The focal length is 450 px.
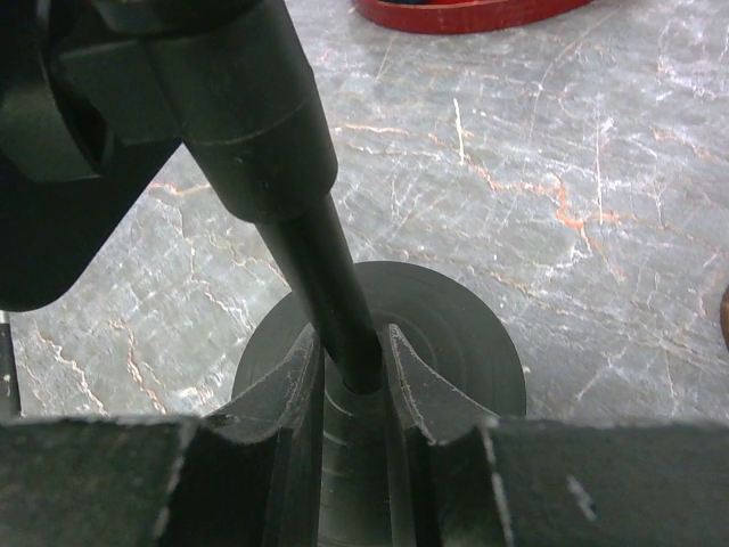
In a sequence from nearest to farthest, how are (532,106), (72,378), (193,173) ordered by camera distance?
(72,378) → (532,106) → (193,173)

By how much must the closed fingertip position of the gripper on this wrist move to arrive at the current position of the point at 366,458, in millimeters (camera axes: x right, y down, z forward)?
(3, 45, 9)

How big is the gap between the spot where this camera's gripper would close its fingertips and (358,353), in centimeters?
1.4

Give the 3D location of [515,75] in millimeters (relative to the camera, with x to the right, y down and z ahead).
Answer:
(109, -142, 316)

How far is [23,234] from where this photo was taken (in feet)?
0.288

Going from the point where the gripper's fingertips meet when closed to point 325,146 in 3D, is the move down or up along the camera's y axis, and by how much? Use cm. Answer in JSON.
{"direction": "up", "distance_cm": 4.3}

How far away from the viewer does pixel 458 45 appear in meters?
0.356

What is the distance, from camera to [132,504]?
1.21 inches

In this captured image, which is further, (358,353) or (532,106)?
(532,106)

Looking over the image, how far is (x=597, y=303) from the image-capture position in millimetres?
203

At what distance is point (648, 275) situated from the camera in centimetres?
20.5

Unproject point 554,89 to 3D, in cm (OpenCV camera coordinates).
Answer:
(12.9, -12.5, 29.8)

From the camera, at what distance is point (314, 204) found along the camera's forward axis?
0.280ft

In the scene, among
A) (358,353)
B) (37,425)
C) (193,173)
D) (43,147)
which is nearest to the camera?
(37,425)

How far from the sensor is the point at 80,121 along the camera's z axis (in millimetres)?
70

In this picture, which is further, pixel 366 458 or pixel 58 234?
pixel 366 458

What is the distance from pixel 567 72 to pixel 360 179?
0.538ft

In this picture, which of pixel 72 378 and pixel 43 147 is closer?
pixel 43 147

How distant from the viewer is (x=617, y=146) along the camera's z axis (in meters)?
0.255

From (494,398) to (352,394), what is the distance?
0.185ft

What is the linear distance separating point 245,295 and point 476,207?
141 millimetres

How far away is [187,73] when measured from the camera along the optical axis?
0.062 metres

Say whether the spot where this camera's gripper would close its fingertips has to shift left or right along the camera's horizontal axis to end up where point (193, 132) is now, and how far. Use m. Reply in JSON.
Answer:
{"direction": "left", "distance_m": 0.024}

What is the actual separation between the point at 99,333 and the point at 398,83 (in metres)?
0.272

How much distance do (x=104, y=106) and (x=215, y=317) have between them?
0.642 ft

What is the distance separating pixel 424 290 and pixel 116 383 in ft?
0.568

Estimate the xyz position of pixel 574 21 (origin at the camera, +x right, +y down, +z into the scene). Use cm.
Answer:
(16.3, -19.5, 33.8)
